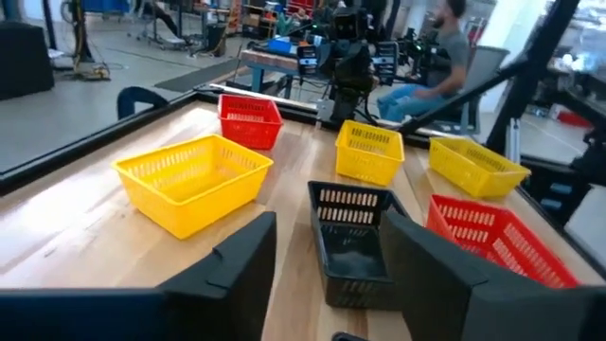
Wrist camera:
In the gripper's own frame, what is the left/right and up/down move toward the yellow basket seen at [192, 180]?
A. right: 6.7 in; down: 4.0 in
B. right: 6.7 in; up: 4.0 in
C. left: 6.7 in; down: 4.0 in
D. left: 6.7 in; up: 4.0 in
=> C
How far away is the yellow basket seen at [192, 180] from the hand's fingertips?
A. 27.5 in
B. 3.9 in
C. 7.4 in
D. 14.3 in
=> D
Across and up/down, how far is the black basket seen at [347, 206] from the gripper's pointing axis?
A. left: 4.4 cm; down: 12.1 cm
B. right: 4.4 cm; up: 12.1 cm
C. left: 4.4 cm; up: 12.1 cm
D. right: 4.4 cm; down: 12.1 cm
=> D
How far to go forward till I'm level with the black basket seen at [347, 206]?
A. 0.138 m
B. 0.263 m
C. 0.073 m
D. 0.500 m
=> B
